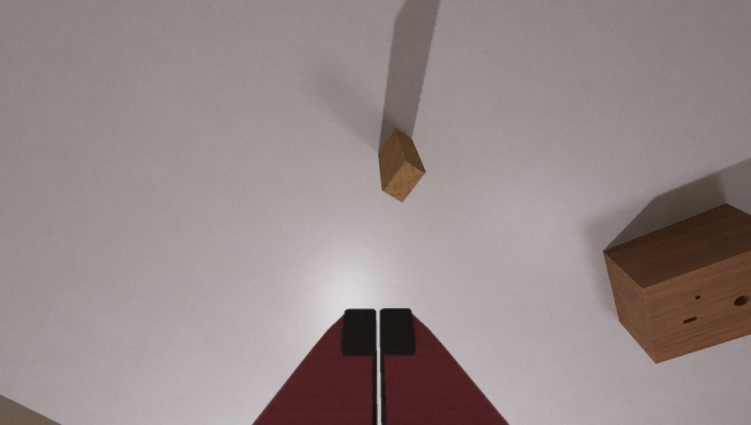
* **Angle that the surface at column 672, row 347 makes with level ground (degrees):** 0
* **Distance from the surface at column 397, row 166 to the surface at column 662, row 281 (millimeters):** 223
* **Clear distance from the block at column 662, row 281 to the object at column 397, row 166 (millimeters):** 199
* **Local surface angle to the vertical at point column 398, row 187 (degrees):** 90
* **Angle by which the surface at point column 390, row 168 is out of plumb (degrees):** 0
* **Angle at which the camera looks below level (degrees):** 61
